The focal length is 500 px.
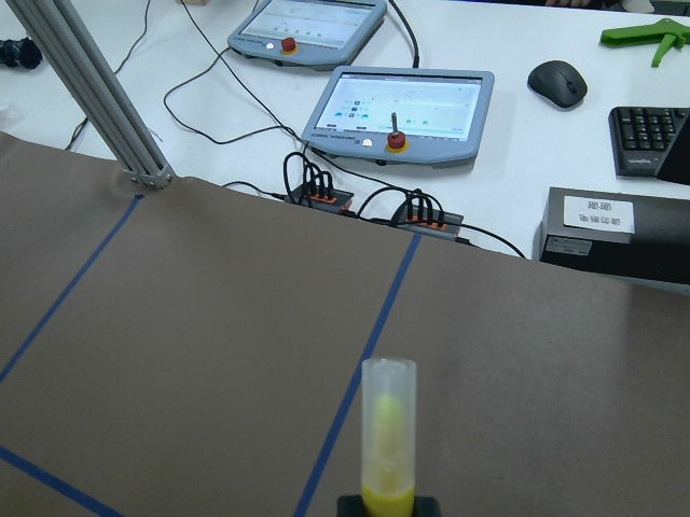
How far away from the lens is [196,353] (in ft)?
1.833

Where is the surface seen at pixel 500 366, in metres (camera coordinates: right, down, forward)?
(0.155, 0.109, 0.494)

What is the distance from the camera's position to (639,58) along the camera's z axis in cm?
87.5

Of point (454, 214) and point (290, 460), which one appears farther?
point (454, 214)

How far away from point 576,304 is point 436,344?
152 millimetres

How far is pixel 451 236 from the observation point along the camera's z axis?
0.672 meters

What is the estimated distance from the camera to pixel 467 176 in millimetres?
780

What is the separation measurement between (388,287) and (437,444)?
17.9 cm

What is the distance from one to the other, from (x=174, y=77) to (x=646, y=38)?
0.934 metres

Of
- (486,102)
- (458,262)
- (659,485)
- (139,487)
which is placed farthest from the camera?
(486,102)

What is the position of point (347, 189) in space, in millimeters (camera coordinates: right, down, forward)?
(4, -109, 797)

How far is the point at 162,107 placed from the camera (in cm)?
102.6

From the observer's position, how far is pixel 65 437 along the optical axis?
1.723 feet

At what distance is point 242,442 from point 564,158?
0.620 m

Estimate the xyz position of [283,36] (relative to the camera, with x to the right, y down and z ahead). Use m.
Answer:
(-0.131, -0.465, 1.047)

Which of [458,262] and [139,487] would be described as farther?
[458,262]

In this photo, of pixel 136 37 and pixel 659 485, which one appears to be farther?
pixel 136 37

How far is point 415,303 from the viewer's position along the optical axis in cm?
55.1

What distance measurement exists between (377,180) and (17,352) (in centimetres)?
54.6

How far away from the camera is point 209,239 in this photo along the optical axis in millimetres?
652

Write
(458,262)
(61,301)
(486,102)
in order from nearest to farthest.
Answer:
(458,262)
(61,301)
(486,102)

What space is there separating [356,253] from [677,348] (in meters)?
0.343

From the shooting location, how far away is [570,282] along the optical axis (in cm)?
53.3
